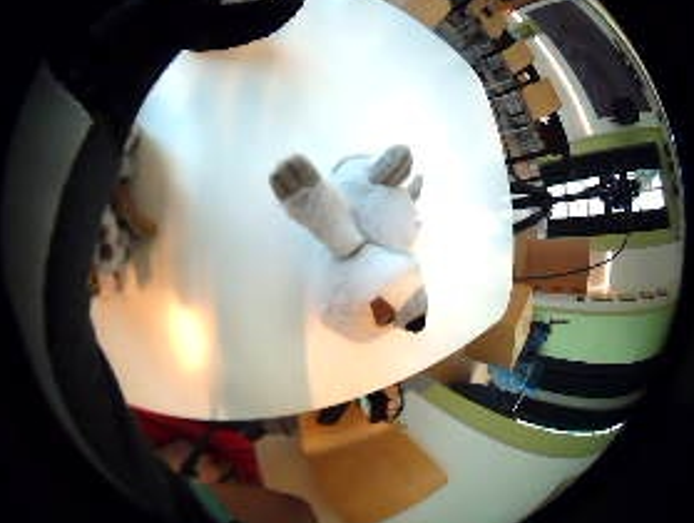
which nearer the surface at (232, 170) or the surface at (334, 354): The surface at (232, 170)
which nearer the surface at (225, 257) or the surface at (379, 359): The surface at (225, 257)
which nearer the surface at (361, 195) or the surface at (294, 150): The surface at (361, 195)
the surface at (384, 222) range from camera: 0.115 m
